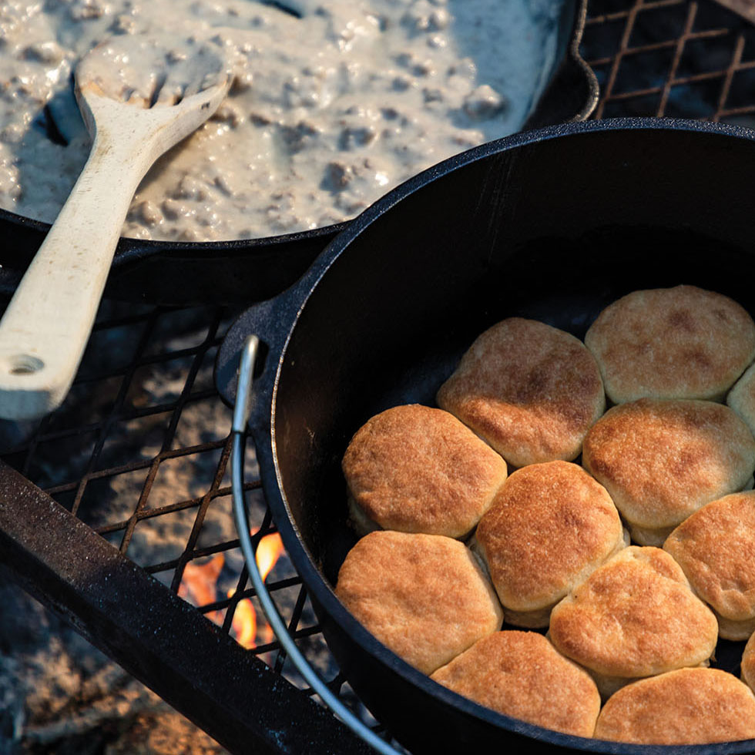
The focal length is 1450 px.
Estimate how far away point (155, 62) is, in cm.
62.7
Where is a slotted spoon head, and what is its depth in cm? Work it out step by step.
Position in the image: (152, 85)
Endpoints: (74, 89), (229, 82)
Apparent size = sqrt((229 - 74)^2 + (89 - 82)^2) = 155 px
Real size: about 6.6 cm
Distance from the camera = focal length * real size / apparent size = 1450 * 6.6 / 155 = 61.7 cm
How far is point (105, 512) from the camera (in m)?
0.703
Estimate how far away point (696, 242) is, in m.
0.564
